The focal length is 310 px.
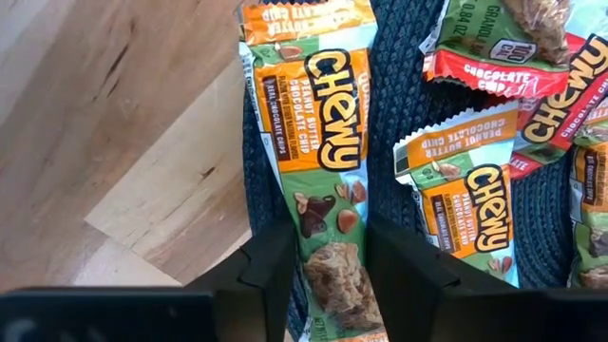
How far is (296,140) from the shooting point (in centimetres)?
8.7

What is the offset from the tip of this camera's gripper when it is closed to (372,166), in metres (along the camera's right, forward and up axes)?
(0.014, 0.002, 0.021)

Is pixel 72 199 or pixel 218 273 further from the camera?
pixel 72 199

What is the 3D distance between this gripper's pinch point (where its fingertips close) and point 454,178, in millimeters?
47

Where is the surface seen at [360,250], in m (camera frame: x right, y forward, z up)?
(0.017, 0.095, -0.024)

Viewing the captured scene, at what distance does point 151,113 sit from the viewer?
10.3 cm

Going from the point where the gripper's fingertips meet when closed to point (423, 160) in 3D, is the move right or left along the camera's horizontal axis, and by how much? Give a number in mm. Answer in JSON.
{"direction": "right", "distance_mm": 32}

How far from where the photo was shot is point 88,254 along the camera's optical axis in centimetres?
11.6

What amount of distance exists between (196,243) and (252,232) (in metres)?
0.024

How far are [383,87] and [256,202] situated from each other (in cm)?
5.9

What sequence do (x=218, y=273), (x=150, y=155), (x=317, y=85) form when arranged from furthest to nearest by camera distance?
(x=150, y=155) → (x=317, y=85) → (x=218, y=273)

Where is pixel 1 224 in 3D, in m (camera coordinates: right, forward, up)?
(-0.106, 0.106, -0.018)

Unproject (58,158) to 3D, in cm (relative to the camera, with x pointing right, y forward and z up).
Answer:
(-8.4, 10.3, 0.5)

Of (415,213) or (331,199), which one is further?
(415,213)

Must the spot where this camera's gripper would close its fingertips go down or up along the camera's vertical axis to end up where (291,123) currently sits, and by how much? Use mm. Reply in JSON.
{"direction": "up", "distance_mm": 33}

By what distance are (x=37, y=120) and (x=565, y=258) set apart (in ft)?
0.734

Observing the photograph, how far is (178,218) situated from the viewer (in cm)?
11.7

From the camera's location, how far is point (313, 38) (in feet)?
0.274

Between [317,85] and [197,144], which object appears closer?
[317,85]

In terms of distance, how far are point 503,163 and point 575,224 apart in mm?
62

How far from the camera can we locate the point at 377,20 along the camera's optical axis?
0.315ft

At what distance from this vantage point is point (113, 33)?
0.307ft

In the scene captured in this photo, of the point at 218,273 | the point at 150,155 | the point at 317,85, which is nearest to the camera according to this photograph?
the point at 218,273

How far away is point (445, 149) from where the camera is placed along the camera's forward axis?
0.110 m

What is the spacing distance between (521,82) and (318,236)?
0.082 metres

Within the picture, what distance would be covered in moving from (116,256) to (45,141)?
4.8 centimetres

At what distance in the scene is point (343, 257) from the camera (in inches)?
3.69
